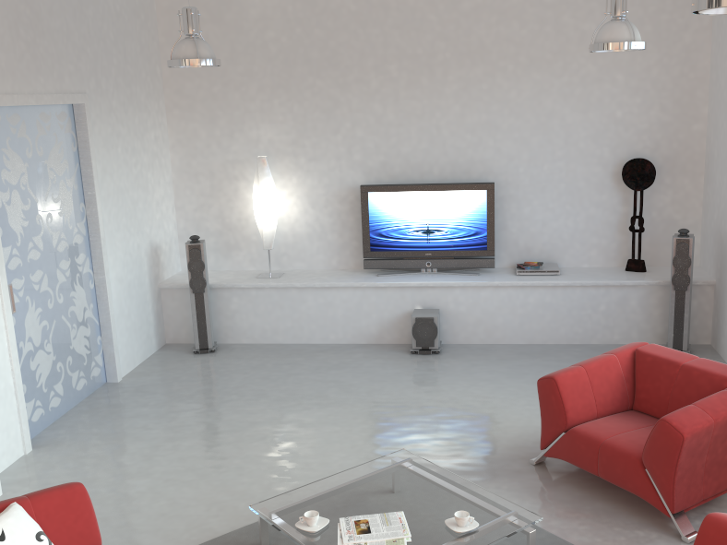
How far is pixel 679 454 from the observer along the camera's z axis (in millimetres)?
4370

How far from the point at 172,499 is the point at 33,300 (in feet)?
6.96

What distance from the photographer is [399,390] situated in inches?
274

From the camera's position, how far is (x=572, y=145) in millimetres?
8169

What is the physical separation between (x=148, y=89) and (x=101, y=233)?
182 cm

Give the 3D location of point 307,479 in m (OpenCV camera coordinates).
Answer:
(-0.37, 1.37, 5.41)

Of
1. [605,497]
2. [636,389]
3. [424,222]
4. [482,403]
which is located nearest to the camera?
[605,497]

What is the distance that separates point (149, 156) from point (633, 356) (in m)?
5.18

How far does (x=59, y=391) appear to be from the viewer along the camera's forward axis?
6.72 m

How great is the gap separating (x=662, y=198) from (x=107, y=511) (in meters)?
5.94

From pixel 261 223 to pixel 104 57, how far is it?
214cm

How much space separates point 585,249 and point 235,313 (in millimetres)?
3664

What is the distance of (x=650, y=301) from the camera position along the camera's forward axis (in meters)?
7.79

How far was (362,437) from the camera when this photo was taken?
6.04 m

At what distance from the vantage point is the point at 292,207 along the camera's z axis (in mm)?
8747

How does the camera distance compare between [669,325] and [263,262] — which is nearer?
[669,325]

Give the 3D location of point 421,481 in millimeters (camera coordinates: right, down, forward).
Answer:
(332, 1205, 4672)

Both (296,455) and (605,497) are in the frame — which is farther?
(296,455)

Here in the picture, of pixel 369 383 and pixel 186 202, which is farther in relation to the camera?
pixel 186 202

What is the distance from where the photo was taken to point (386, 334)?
8.27 meters

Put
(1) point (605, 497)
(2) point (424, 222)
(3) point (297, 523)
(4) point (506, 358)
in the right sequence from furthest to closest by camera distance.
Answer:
(2) point (424, 222) > (4) point (506, 358) > (1) point (605, 497) > (3) point (297, 523)

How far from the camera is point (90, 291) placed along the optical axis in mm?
7259

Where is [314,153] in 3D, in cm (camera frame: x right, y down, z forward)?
(-51, -124, 858)
